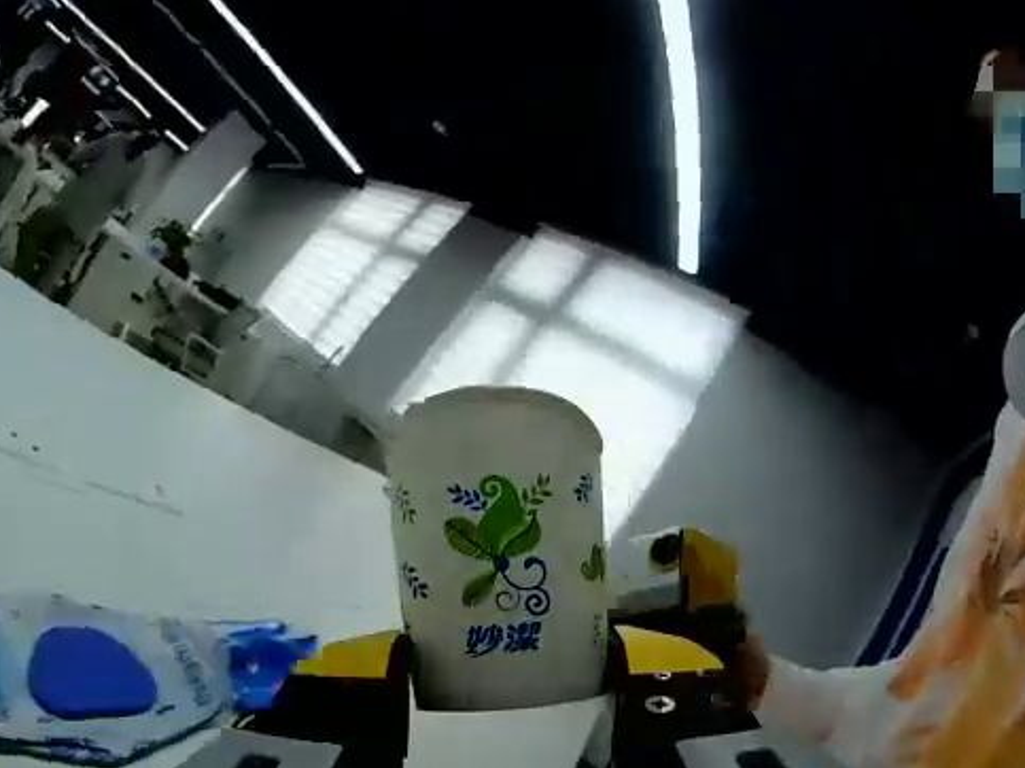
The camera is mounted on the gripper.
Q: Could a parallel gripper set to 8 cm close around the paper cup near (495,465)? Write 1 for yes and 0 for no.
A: 1
